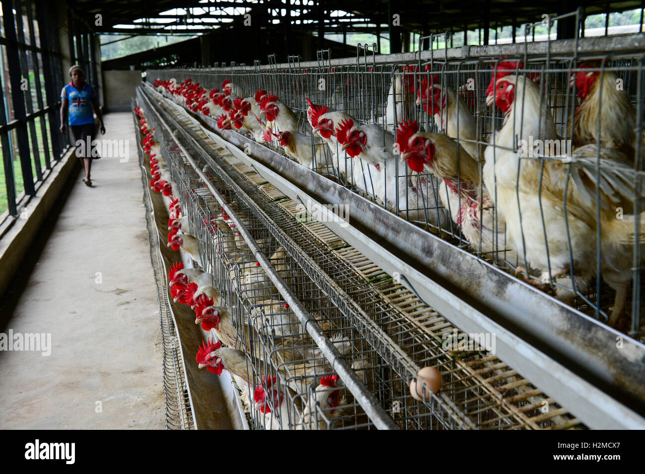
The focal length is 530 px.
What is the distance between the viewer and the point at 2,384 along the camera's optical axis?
324 centimetres

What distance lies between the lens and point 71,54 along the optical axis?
1349 cm

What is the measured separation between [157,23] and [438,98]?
740 inches

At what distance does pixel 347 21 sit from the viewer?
17.9m

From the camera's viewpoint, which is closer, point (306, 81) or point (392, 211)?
point (392, 211)

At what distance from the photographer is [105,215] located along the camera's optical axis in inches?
277

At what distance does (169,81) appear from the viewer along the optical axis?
11.4m

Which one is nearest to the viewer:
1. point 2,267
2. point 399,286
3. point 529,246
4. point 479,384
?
point 479,384

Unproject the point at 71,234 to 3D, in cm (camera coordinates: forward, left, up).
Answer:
(623, 293, 3)

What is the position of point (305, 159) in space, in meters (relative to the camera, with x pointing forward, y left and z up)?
(3.29, 0.11, 0.48)

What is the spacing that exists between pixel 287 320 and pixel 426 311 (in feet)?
2.95

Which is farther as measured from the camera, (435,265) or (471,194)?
(471,194)

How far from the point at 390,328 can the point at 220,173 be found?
2348mm

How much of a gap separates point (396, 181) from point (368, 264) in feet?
1.13

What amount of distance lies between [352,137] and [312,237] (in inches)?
18.7

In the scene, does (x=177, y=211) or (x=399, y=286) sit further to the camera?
(x=177, y=211)

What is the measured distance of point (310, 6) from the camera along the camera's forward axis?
14406 mm

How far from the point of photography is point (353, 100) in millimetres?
3537

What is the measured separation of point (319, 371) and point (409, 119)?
1.31 meters

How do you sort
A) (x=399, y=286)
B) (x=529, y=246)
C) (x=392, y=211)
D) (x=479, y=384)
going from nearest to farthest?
1. (x=479, y=384)
2. (x=529, y=246)
3. (x=399, y=286)
4. (x=392, y=211)

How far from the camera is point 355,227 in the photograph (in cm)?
183

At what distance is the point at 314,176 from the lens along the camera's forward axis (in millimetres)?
2598

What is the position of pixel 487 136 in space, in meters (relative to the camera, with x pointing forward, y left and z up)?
(2.47, -0.77, 0.47)
